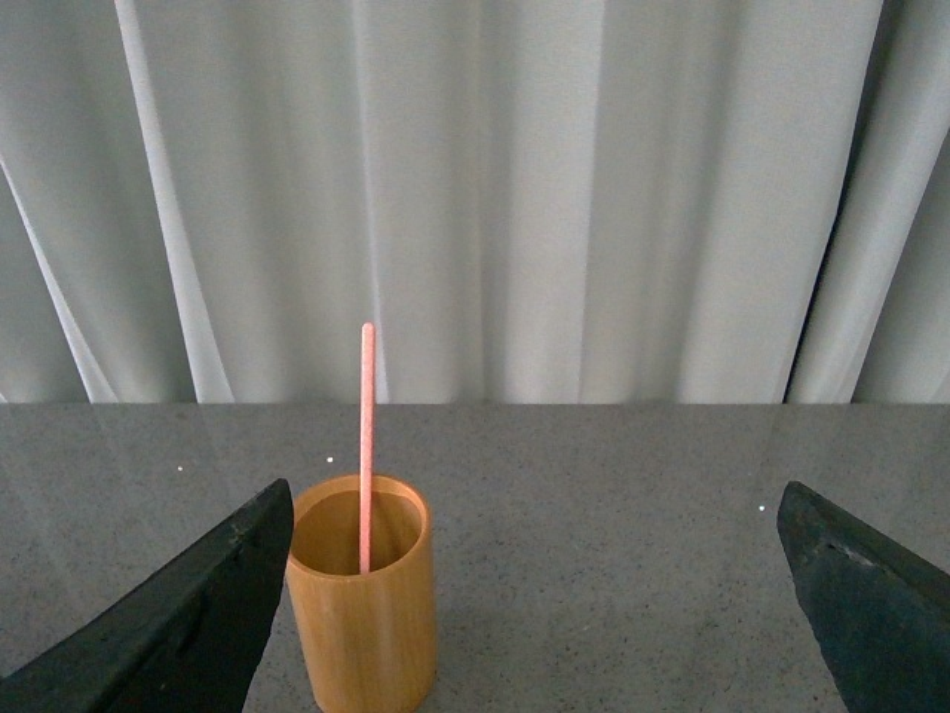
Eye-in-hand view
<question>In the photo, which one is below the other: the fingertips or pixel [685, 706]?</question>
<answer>pixel [685, 706]</answer>
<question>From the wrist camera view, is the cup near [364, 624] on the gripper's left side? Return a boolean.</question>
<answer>true</answer>
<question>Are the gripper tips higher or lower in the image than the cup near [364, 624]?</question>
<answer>higher</answer>
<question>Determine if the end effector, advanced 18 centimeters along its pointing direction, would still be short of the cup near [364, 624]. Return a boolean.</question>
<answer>false</answer>
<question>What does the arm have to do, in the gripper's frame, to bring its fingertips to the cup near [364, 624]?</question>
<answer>left: 6.5 centimeters; down: 19.9 centimeters; forward: 11.9 centimeters</answer>
